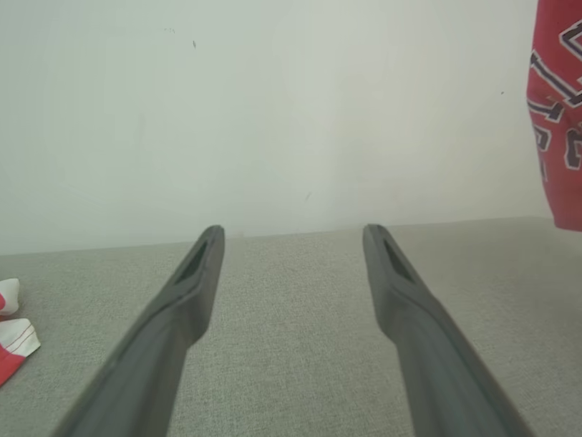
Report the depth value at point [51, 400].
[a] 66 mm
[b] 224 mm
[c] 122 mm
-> b
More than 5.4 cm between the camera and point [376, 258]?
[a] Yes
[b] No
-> a
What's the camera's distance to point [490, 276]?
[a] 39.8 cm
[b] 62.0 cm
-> a
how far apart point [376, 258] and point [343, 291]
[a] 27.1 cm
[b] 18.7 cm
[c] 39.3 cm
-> a
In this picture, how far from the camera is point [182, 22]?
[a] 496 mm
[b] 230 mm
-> a
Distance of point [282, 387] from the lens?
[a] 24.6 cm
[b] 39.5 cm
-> a
